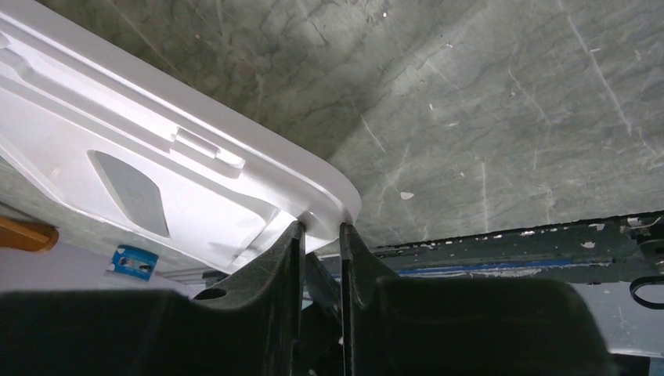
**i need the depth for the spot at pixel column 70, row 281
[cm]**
62.1 centimetres

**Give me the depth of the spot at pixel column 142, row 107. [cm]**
13.4 centimetres

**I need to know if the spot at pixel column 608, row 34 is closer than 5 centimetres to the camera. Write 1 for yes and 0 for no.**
0

